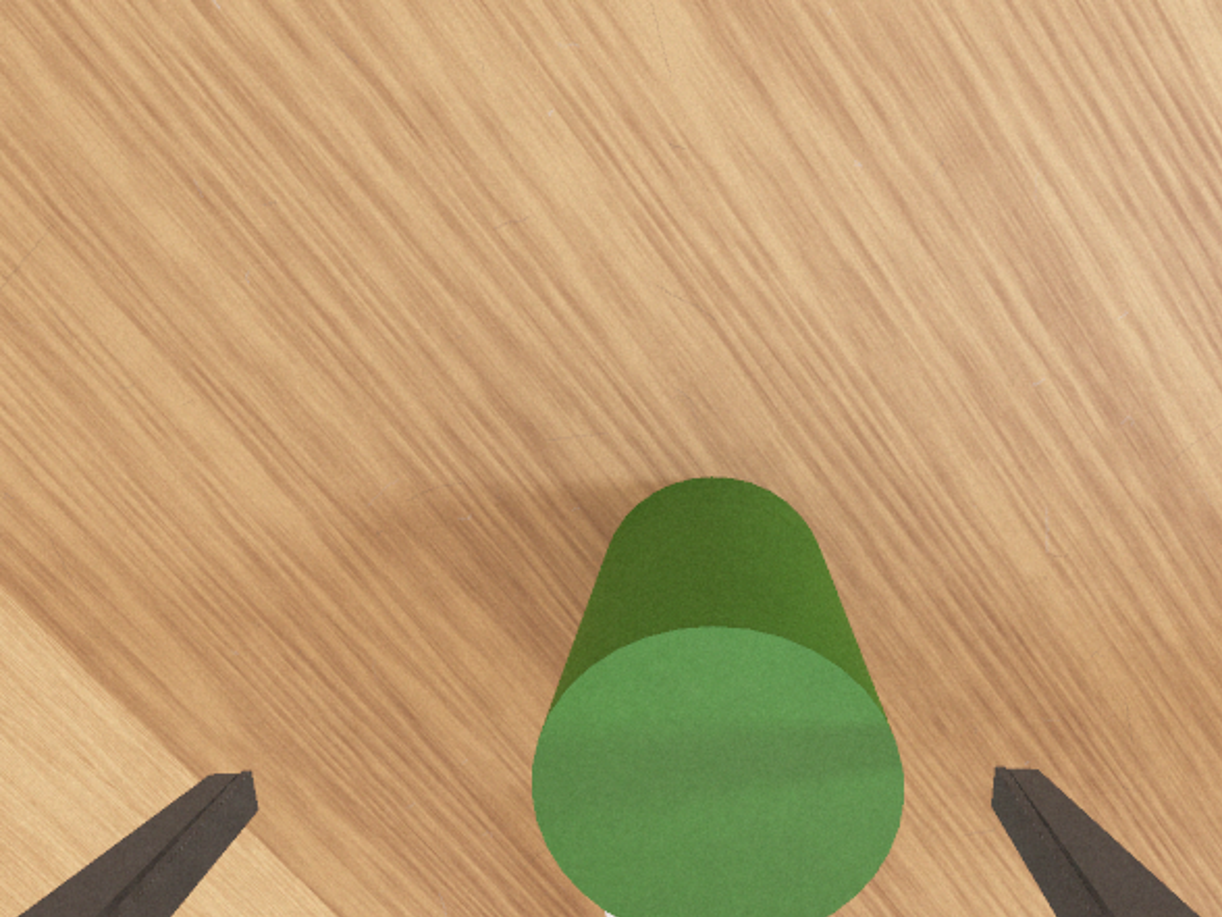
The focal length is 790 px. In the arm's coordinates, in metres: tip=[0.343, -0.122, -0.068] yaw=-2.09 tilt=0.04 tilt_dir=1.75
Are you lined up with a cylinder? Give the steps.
Cylinder: pixel (718, 728)
Where the gripper would land: (628, 734)
Gap right in the image ≈ 0.013 m
Gap up in the image ≈ 0.001 m
Image right, in the arm's axes = (cos(yaw), sin(yaw)) = (cos(-2.09), sin(-2.09)) = (-0.496, -0.868)
Image up, in the arm's axes = (-sin(yaw), cos(yaw)) = (0.868, -0.496)
Move = gap right × image right + gap up × image up = 0.013 × (-0.496, -0.868) + 0.001 × (0.868, -0.496) = (-0.006, -0.012) m
New position = tip + move = (0.343, -0.122) + (-0.006, -0.012) = (0.337, -0.134) m
Length of the move = √((-0.006)² + (-0.012)²) = 0.013 m
Lined up (within 0.02 m)? 0.013 < 0.02, so yes
